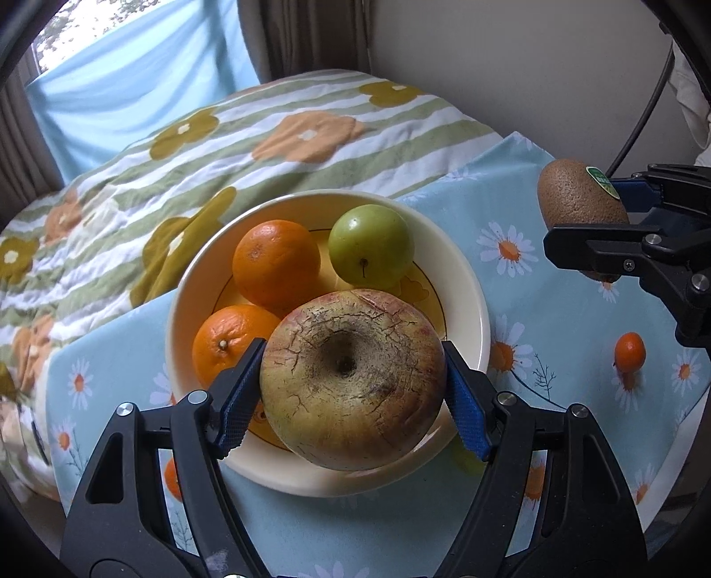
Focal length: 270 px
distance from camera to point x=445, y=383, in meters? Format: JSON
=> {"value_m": 0.086}
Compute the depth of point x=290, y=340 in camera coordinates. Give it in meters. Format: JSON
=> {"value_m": 0.088}
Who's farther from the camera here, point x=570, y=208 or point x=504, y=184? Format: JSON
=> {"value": "point x=504, y=184"}
